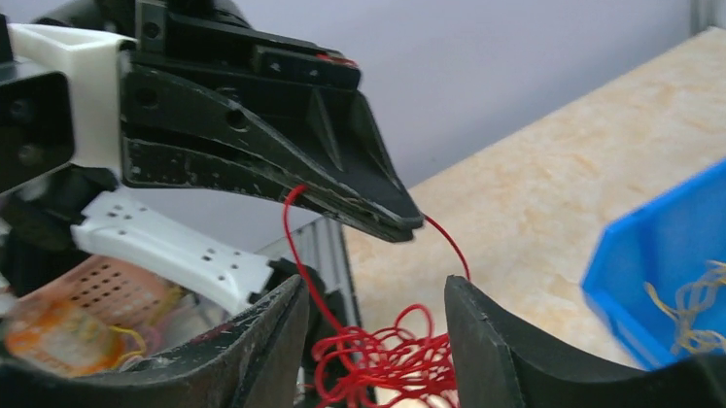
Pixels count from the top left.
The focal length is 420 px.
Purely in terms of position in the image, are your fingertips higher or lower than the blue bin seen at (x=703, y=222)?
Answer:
lower
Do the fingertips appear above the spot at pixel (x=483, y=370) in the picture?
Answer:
yes
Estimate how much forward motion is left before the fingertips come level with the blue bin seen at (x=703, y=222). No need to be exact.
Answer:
17 cm
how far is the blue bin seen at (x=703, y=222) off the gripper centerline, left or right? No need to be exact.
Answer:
29 cm to the right
